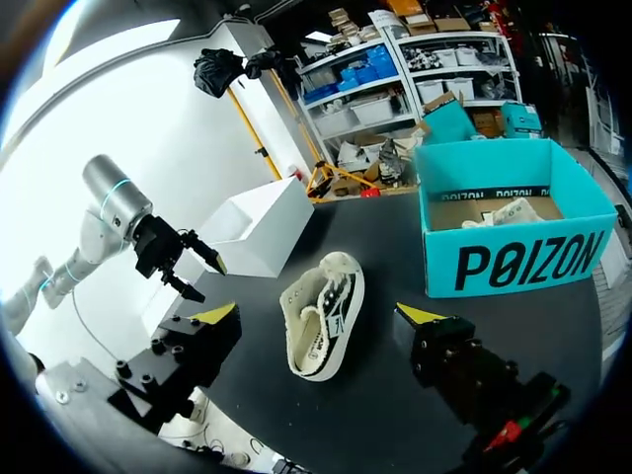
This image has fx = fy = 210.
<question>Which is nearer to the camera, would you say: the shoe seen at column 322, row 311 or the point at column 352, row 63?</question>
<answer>shoe seen at column 322, row 311</answer>
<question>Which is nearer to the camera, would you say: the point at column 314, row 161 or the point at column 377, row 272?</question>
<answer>point at column 377, row 272</answer>
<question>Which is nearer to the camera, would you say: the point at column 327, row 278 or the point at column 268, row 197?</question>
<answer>point at column 327, row 278</answer>
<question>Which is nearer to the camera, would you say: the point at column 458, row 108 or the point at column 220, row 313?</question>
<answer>point at column 220, row 313</answer>
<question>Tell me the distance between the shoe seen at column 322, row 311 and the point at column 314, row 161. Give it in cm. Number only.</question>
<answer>227</answer>
